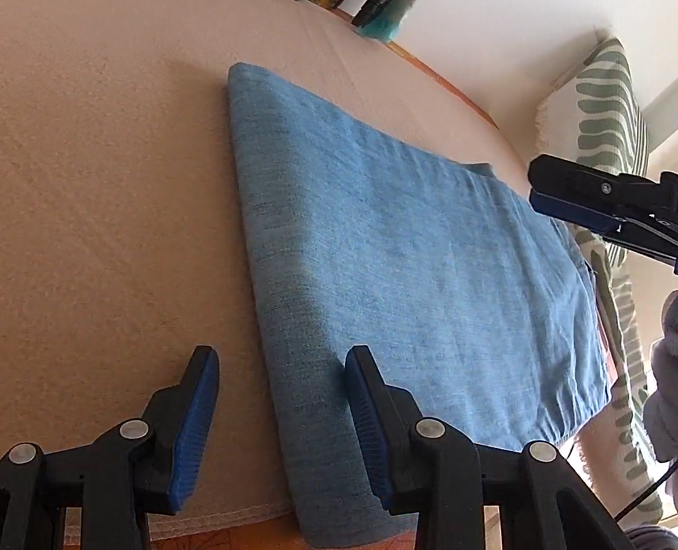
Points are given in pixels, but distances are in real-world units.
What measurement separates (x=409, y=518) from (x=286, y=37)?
356 mm

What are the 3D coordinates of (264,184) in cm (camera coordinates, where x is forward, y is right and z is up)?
(16.3, -3.2, 3.9)

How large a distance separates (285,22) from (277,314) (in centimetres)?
31.8

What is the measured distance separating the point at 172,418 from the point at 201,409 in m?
0.013

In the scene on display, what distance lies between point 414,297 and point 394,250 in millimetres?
26

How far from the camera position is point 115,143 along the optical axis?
0.139 m

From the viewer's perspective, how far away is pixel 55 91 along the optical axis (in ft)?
0.417

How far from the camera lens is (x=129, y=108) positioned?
0.500ft

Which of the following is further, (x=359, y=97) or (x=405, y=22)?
(x=405, y=22)

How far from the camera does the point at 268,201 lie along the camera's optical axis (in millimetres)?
160

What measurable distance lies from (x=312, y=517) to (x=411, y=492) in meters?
0.059

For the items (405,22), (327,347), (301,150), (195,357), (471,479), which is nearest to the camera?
(471,479)

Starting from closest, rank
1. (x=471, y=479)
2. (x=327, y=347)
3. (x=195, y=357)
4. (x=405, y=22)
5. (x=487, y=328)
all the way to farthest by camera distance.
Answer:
(x=471, y=479) < (x=195, y=357) < (x=327, y=347) < (x=487, y=328) < (x=405, y=22)

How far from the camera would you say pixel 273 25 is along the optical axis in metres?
0.300

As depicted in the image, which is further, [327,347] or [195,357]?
[327,347]

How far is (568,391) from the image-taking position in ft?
0.831

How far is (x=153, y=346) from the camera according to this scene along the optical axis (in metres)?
0.116

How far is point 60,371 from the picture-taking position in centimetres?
9.1

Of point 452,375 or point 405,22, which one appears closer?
point 452,375

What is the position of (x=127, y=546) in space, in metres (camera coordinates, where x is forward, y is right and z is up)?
(0.045, -0.032, -0.045)

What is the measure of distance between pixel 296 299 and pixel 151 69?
0.505 ft

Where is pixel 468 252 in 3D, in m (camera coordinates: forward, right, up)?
(0.255, 0.089, 0.014)

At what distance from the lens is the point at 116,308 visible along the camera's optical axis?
0.112 m
